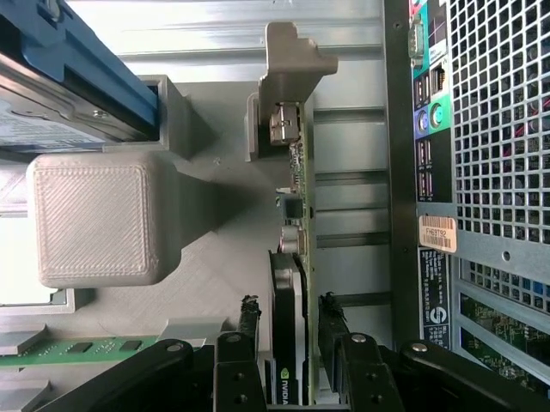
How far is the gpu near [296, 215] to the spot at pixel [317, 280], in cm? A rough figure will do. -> 9
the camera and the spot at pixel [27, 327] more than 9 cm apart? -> Yep
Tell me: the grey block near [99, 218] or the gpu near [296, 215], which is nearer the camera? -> grey block
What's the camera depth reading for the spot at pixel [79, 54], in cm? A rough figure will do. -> 10
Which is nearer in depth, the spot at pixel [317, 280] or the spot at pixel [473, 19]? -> spot at pixel [473, 19]
